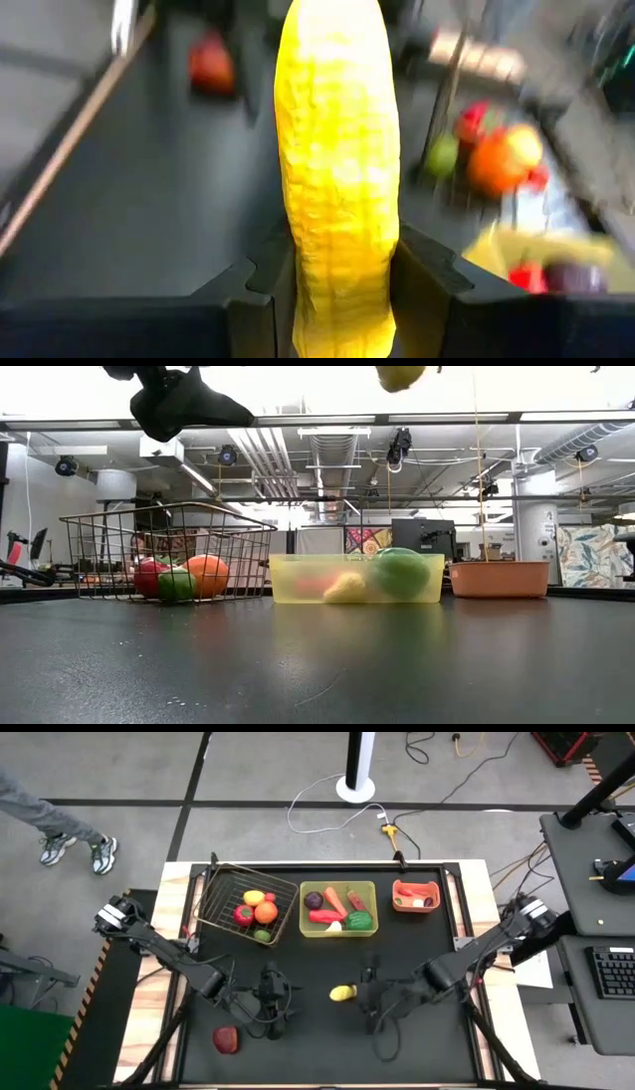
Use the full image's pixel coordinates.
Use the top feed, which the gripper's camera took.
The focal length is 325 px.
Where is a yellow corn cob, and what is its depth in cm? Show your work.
Position in the image: (338, 169)
Edge pixels: (283, 182), (398, 174)
Apparent span = √((398 - 283)² + (182 - 174)²) = 115 px
Actual span ≈ 3.0 cm
Distance = focal length × actual span / apparent span = 325 × 3.0 / 115 = 8.5 cm
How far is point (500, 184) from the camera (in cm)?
43.6
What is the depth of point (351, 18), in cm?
7.8
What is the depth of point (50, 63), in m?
0.380
